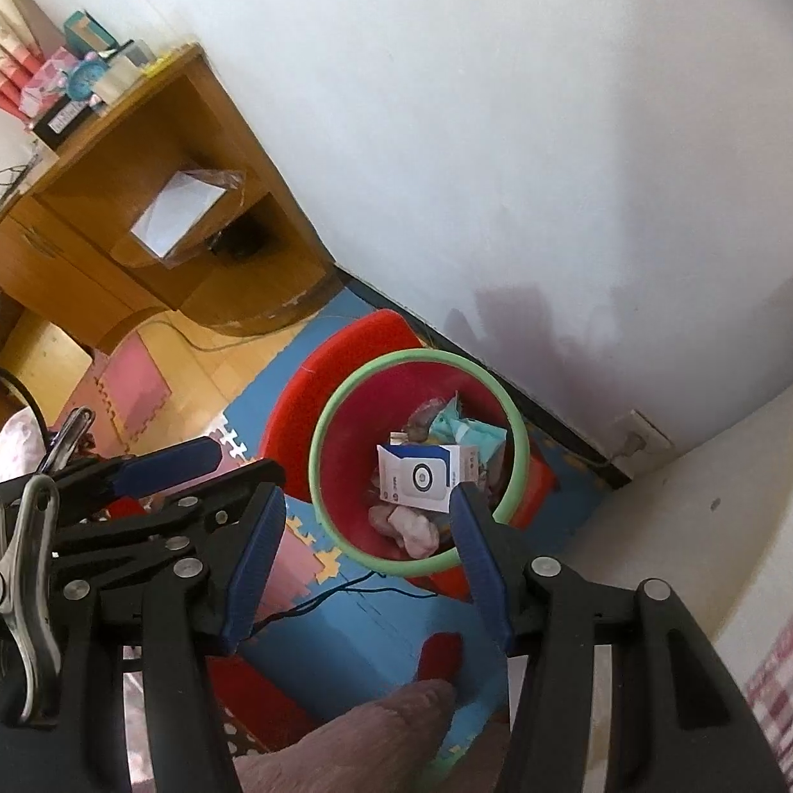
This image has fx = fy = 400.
1. Would you mind estimating how wide the smaller white box at (418, 475) is?
Around 0.074 m
